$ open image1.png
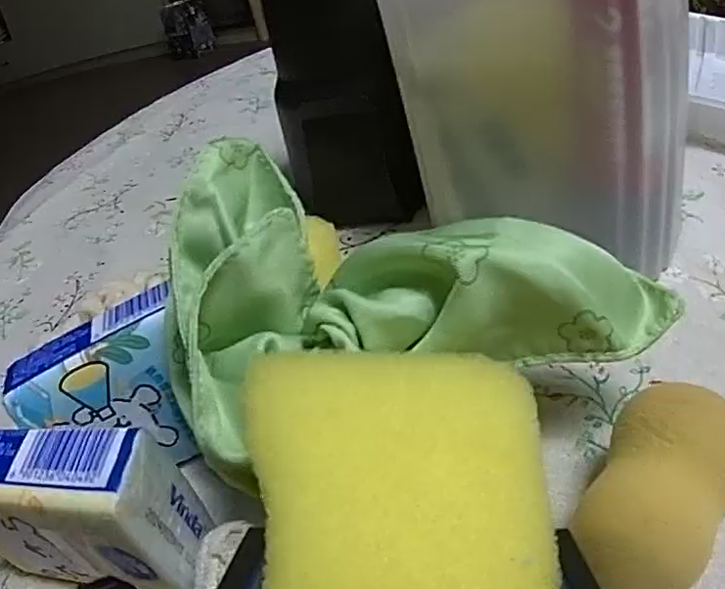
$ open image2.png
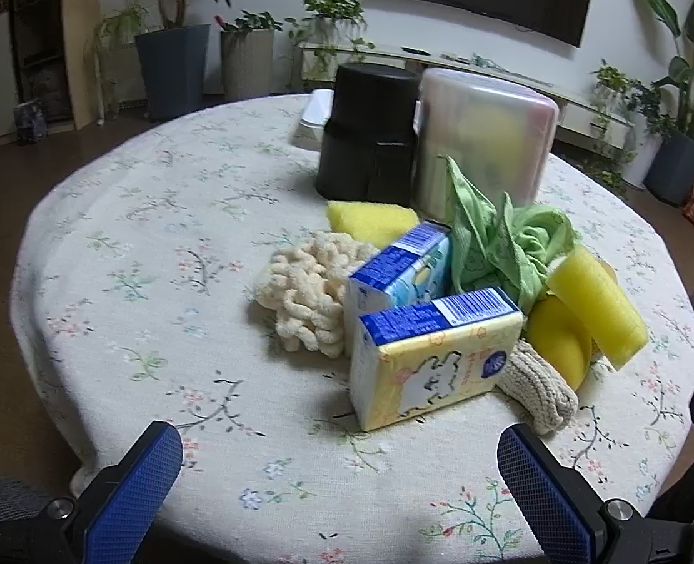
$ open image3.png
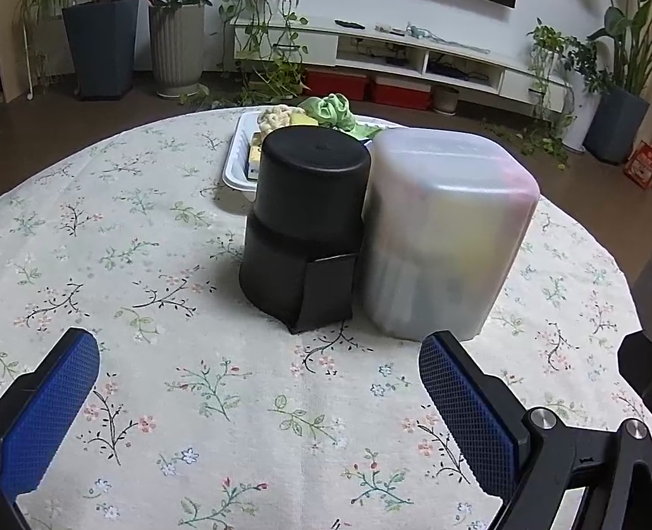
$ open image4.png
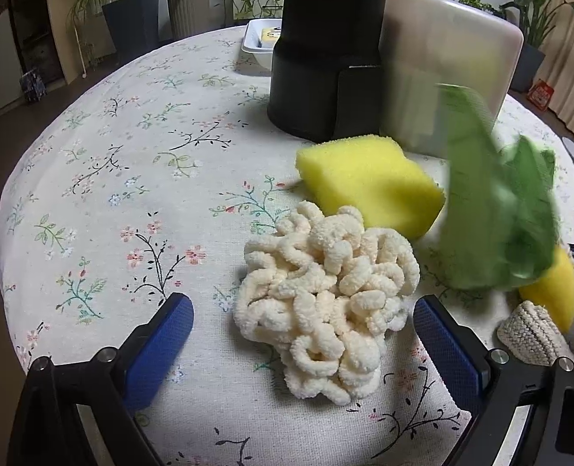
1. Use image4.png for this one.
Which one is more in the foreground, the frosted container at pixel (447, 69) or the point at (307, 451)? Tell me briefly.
Closer: the point at (307, 451)
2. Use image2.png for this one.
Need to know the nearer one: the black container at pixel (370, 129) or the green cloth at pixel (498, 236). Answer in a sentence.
That's the green cloth.
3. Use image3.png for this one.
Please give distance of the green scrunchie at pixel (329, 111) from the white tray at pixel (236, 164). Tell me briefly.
Looks like 125 mm.
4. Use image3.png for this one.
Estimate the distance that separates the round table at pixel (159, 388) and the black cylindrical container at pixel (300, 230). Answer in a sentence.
The distance is about 130 mm.
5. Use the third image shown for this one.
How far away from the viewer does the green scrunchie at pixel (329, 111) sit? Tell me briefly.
About 412 mm.
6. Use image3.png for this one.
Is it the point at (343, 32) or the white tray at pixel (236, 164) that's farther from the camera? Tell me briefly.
the point at (343, 32)
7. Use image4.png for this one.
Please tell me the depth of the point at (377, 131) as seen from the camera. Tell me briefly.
About 193 mm from the camera.
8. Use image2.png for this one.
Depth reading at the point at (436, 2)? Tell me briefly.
1742 mm or so.
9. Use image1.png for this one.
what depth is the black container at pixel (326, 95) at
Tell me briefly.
Estimated at 246 mm.
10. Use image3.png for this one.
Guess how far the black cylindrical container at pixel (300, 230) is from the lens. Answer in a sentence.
It's 234 mm away.
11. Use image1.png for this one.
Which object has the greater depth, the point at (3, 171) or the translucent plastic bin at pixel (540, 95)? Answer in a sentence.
The point at (3, 171) is further.
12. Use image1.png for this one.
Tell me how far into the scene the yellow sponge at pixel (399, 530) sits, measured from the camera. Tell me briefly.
Close to 88 mm.
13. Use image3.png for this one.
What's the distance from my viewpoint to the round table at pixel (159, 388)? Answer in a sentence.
The depth is 213 mm.
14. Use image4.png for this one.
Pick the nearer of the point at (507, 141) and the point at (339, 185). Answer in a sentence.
The point at (339, 185) is the nearer one.
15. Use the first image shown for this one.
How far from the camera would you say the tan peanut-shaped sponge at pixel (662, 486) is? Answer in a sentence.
Its depth is about 112 mm.
